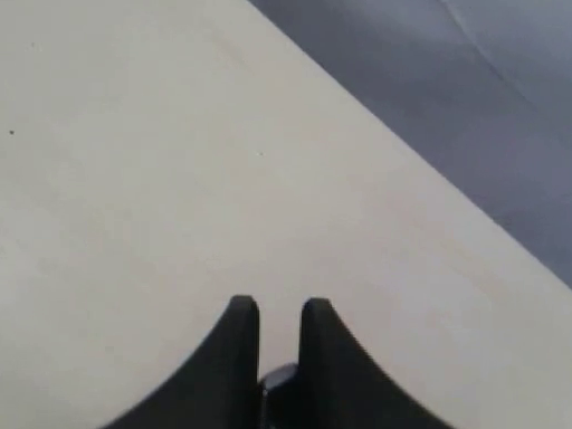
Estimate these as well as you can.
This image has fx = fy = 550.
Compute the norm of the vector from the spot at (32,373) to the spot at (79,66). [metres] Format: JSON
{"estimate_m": 0.149}
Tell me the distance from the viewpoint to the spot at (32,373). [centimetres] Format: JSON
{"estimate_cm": 23.1}
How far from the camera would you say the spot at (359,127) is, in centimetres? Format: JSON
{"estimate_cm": 33.5}
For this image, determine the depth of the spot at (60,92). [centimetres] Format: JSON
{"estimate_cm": 26.9}
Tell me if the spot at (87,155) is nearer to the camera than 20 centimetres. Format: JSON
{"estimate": false}
